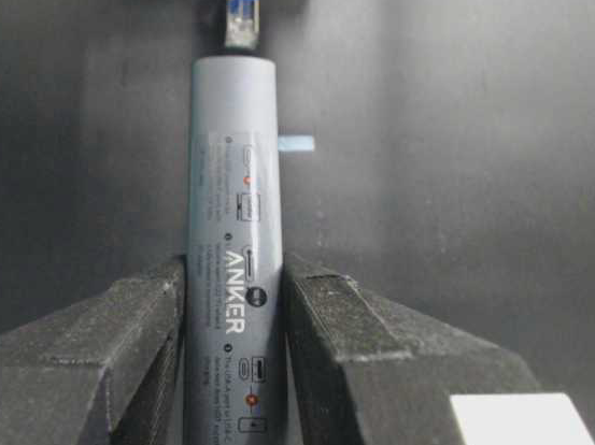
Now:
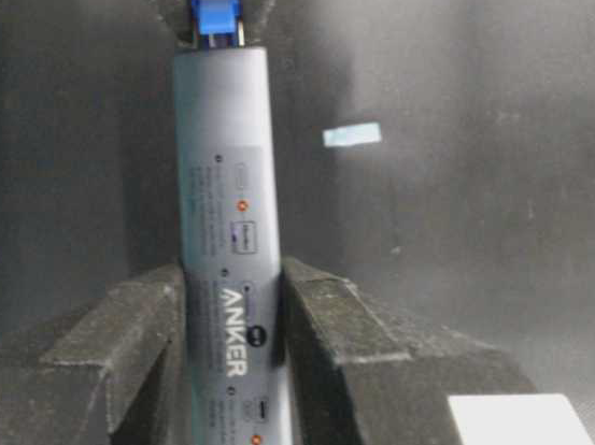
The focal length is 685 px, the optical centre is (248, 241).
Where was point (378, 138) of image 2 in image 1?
[312, 147]
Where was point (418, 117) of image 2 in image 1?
[345, 135]
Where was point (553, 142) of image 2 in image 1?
[452, 166]
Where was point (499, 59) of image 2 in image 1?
[411, 98]
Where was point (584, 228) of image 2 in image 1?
[476, 237]
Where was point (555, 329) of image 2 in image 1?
[451, 317]
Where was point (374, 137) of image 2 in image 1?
[310, 146]
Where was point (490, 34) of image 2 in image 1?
[404, 79]
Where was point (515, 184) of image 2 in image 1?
[421, 196]
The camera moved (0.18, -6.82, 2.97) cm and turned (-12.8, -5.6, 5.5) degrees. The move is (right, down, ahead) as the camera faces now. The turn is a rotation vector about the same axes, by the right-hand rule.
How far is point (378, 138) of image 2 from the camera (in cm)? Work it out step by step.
Match in image 1: (312, 147)
Lens distortion: small
With the camera's turn undone = (312, 147) rotated by (12.8, 5.6, -5.5) degrees = (369, -29)
Shift in y = -29 - 138 = -167 px
Pixels from centre = -29 - 241 = -270 px
Depth = (focal length × move down - pixels from centre × move ahead) / shift = (685 × (-6.82) - (-270) × 2.97) / (-167) = (-4671.7 - (-801.9)) / (-167) = -3869.8 / (-167) = 23.2 cm
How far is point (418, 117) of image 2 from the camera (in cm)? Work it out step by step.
Match in image 1: (345, 135)
Lens distortion: small
With the camera's turn undone = (345, 135) rotated by (12.8, 5.6, -5.5) degrees = (404, -47)
Shift in y = -47 - 117 = -164 px
Pixels from centre = -47 - 241 = -288 px
Depth = (focal length × move down - pixels from centre × move ahead) / shift = (685 × (-6.82) - (-288) × 2.97) / (-164) = (-4671.7 - (-855.36)) / (-164) = -3816.34 / (-164) = 23.3 cm
